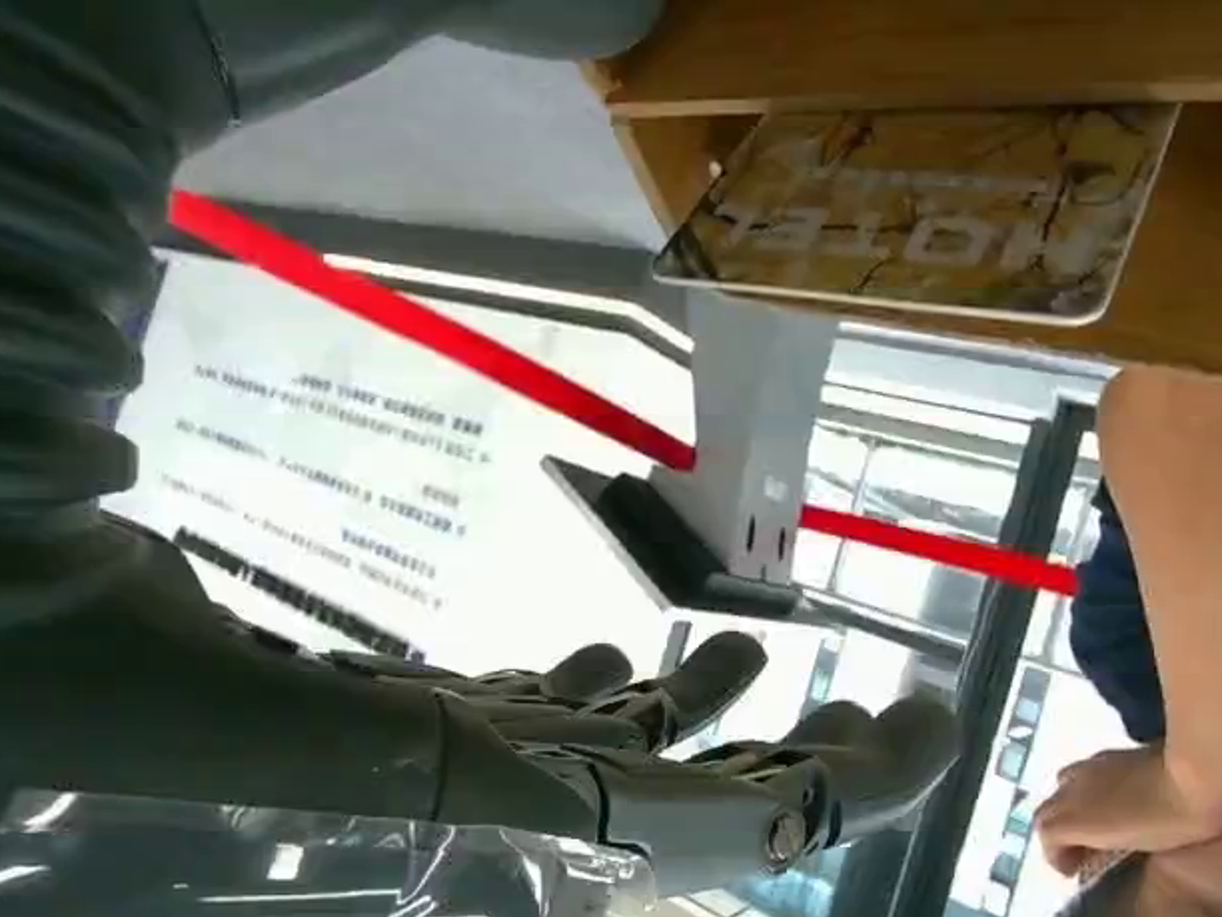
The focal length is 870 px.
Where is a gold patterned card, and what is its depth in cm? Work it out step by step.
Location: (909, 210)
Endpoints: (691, 215), (1141, 215)
Apparent size = 1141 − 691 = 450 px
True size ≈ 5.3 cm
Depth = focal length × true size ÷ apparent size = 870 × 5.3 ÷ 450 = 10.2 cm
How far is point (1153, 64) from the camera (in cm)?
9.7
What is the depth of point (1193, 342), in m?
0.118
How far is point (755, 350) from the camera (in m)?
1.219
